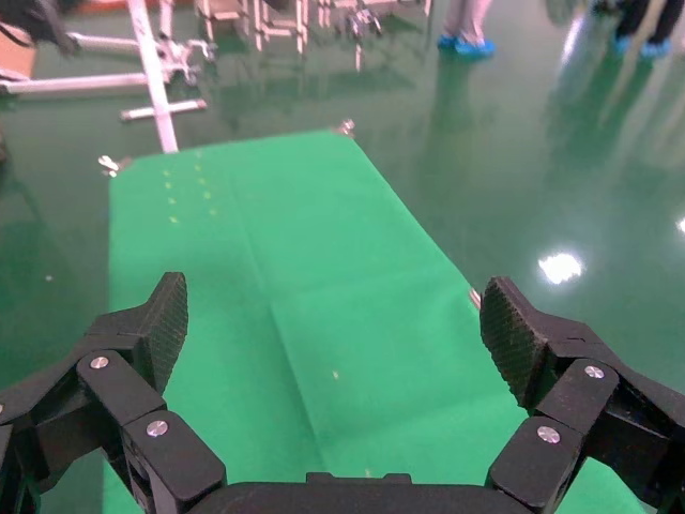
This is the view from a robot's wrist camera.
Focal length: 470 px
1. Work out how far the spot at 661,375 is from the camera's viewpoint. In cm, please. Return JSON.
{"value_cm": 147}
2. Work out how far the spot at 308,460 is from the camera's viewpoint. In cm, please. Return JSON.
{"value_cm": 56}
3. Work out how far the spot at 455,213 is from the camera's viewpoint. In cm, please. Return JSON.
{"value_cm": 204}
